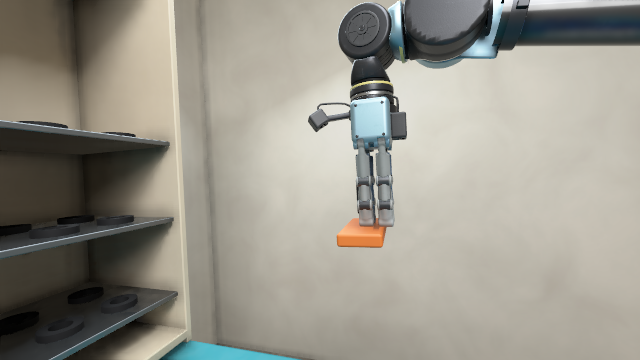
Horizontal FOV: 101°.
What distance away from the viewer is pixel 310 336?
1700 millimetres

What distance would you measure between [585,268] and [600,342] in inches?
13.93

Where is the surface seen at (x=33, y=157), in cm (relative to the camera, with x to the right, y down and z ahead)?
(-71.5, -5.6, 66.5)

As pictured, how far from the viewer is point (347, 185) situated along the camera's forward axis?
1.60 meters

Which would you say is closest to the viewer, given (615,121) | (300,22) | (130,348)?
(130,348)

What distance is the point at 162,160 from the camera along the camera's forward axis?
2.231 ft

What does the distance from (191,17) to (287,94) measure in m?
0.86

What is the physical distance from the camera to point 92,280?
0.77 meters

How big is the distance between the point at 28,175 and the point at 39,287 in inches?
11.05

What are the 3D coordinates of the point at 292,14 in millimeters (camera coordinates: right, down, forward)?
(-172, -1037, 1670)

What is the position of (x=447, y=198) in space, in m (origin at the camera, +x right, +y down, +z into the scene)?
(0.689, 0.100, 1.440)

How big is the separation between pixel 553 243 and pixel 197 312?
2.07 m

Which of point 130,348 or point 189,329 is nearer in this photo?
point 130,348

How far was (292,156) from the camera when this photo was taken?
5.574 ft

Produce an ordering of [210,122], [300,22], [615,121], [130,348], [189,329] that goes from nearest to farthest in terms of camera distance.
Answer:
[130,348] → [189,329] → [615,121] → [300,22] → [210,122]

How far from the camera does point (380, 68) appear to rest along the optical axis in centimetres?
36.2

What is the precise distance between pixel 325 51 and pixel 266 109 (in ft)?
1.69

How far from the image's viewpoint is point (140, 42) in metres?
0.69

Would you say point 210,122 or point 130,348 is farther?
point 210,122

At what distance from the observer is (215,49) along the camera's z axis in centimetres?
184.4

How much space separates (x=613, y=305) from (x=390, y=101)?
66.62 inches

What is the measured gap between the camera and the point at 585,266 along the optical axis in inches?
50.07
